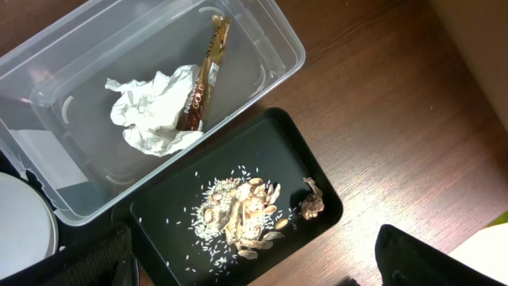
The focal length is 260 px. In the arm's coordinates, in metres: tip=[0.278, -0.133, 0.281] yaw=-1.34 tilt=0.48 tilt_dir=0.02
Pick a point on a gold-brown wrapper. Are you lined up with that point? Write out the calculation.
Gold-brown wrapper: at (193, 115)
Where the gripper would land: (231, 174)
Offset right in the picture ≈ -0.050 m
Offset up in the picture ≈ 0.080 m
Picture right, in the arm's axes = (cos(yaw), sin(yaw)) = (cos(-1.34), sin(-1.34)) = (0.229, -0.973)
Picture up, in the arm's axes = (-sin(yaw), cos(yaw)) = (0.973, 0.229)
Move = offset right × picture right + offset up × picture up = -0.050 × (0.229, -0.973) + 0.080 × (0.973, 0.229) = (0.066, 0.067) m
Target = tip + move = (0.278, -0.133) + (0.066, 0.067) = (0.344, -0.066) m
Length of the move = √(0.066² + 0.067²) = 0.094 m
Lined up (within 0.02 m)? 0.094 ≥ 0.02, so no
